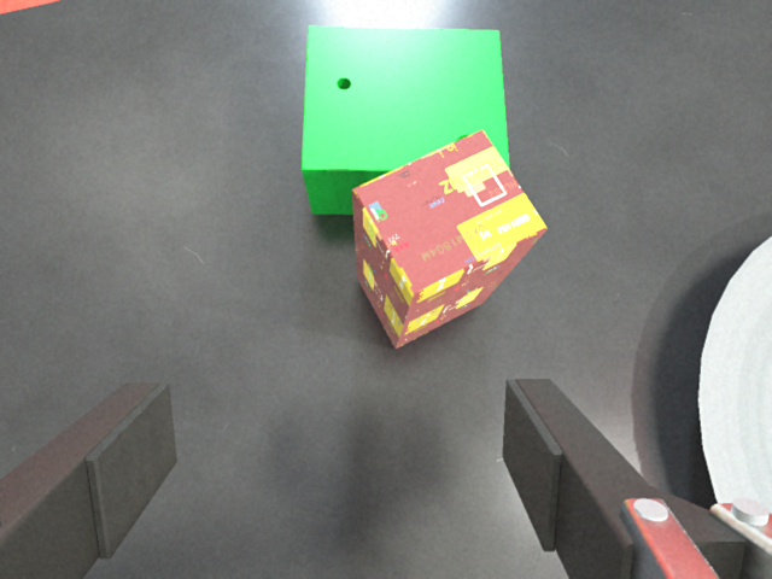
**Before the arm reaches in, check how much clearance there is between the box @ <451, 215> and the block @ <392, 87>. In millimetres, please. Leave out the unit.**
12

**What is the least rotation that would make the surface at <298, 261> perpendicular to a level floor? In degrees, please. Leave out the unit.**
90

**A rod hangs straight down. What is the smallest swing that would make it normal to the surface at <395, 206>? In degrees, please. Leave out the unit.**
0

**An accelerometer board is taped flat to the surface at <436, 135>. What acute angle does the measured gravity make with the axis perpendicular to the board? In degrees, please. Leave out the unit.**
0

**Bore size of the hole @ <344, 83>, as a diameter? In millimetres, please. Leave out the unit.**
7

